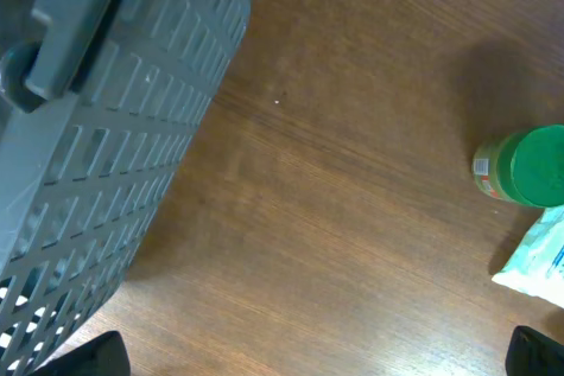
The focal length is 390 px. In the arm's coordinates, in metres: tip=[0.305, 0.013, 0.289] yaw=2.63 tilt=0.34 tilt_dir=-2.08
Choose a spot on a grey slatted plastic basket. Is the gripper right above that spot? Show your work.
Grey slatted plastic basket: pixel (70, 178)
Spot straight below the gripper: (319, 214)
Offset right in the picture ≈ -0.110 m
Offset up in the picture ≈ 0.039 m
Picture right, in the arm's axes = (cos(yaw), sin(yaw)) = (cos(2.63), sin(2.63)) = (-0.872, 0.490)
Picture up, in the arm's axes = (-sin(yaw), cos(yaw)) = (-0.490, -0.872)
Move = offset right · picture right + offset up · picture up = -0.110 · (-0.872, 0.490) + 0.039 · (-0.490, -0.872) = (0.077, -0.088) m
New position = tip + move = (0.305, 0.013) + (0.077, -0.088) = (0.382, -0.075) m
Length of the move = √(0.077² + (-0.088)²) = 0.117 m
Lined up (within 0.02 m)? 0.117 ≥ 0.02, so no
